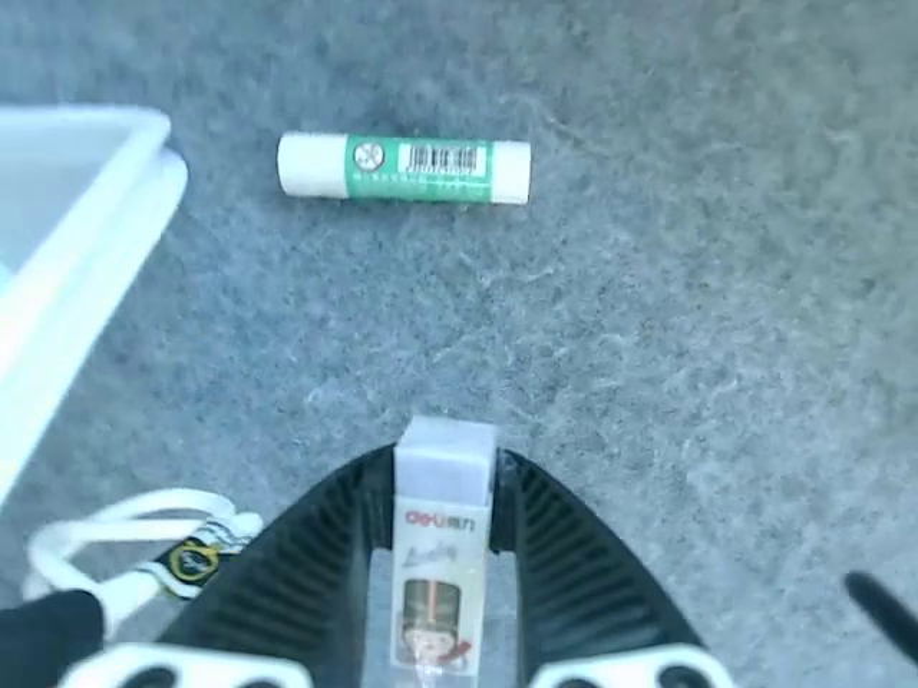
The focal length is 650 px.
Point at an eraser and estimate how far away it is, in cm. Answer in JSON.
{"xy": [442, 551], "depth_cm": 11.7}
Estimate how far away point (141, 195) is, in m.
0.193
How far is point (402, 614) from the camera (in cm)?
12.0
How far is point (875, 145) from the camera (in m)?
0.221
